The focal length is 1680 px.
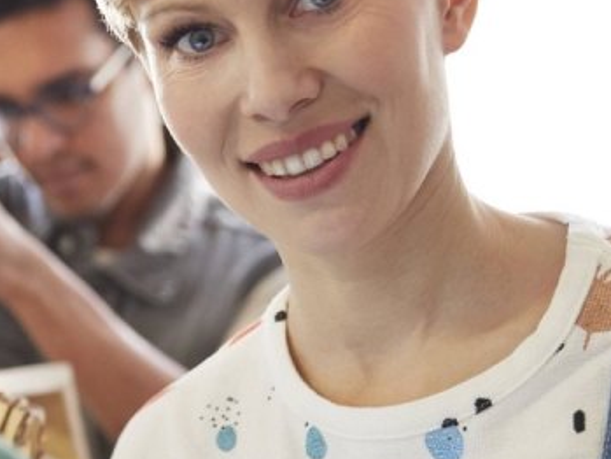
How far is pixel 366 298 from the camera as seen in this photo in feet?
2.93

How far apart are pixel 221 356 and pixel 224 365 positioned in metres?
0.01

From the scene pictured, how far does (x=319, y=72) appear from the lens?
2.72ft

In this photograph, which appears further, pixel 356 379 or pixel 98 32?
pixel 98 32

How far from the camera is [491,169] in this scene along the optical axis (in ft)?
11.3

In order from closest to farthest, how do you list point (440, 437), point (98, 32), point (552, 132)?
point (440, 437) < point (98, 32) < point (552, 132)

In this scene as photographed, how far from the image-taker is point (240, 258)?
2.12 metres

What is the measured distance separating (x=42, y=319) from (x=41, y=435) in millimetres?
727

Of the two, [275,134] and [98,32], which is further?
[98,32]

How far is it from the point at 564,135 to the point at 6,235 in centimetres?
184

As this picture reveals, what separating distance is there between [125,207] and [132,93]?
158mm

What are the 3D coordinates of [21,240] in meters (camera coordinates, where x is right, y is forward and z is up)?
(-0.31, 1.83, -0.01)

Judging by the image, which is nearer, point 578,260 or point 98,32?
point 578,260

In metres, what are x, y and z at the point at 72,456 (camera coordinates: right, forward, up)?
(-0.19, 1.33, -0.18)

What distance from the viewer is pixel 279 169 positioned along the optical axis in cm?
85

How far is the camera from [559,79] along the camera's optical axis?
3.45m

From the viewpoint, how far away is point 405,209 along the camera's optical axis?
873 mm

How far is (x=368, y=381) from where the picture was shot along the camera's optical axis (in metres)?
0.89

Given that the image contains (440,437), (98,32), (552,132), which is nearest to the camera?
(440,437)

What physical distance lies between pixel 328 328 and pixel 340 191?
10 centimetres

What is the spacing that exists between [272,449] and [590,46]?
8.78 ft

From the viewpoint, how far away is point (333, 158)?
84cm

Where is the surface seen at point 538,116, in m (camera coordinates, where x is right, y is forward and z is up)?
(0.46, 3.42, 0.23)
